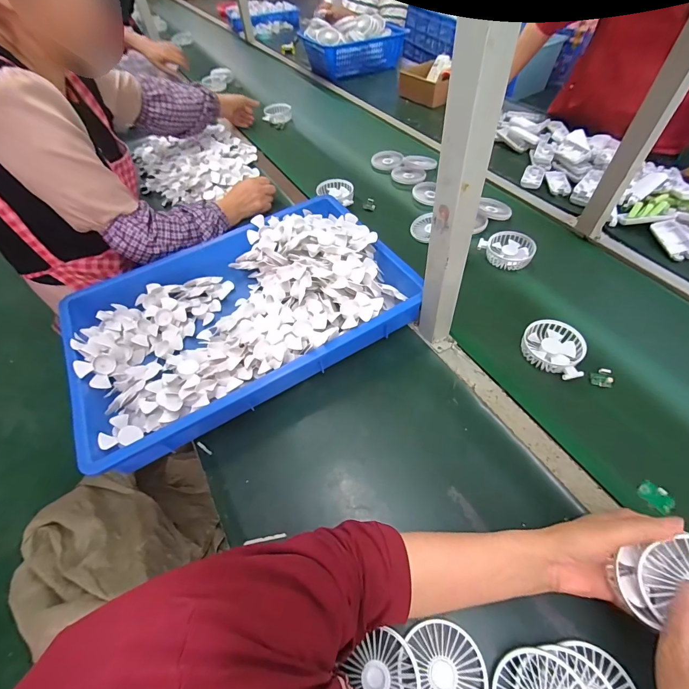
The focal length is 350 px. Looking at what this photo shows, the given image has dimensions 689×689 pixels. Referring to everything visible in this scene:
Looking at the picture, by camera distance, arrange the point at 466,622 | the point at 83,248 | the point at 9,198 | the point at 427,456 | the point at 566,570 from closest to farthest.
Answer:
the point at 566,570 < the point at 466,622 < the point at 427,456 < the point at 9,198 < the point at 83,248

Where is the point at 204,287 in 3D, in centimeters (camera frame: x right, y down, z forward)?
(-27.1, -10.9, 69.1)

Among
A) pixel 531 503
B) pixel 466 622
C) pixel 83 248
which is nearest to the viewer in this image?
pixel 466 622

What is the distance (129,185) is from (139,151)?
0.388 metres

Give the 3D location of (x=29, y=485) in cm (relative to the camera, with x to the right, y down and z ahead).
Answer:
(-112.1, 50.9, 126.0)

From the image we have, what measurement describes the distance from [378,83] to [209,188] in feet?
3.324

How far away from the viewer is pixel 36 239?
69.6 cm

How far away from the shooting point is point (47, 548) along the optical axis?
897mm

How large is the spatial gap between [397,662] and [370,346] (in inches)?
16.11

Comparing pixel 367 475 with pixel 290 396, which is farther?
pixel 290 396

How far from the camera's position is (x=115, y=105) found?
2.784 feet

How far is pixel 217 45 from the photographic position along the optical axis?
6.043ft

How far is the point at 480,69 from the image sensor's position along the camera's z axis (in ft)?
0.997

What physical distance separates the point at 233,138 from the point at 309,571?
4.007ft

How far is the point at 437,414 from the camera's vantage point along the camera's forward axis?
1.717 ft

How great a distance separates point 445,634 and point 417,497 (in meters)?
0.145

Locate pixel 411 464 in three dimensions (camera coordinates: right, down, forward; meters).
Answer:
(0.096, 0.174, 0.488)

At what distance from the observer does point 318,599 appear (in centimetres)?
25.0

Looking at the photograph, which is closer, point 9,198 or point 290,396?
point 290,396

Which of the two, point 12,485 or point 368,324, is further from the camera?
point 12,485

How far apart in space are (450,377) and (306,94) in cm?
129.2

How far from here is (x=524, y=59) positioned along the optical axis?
1.030 metres

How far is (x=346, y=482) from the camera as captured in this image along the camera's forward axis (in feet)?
1.583
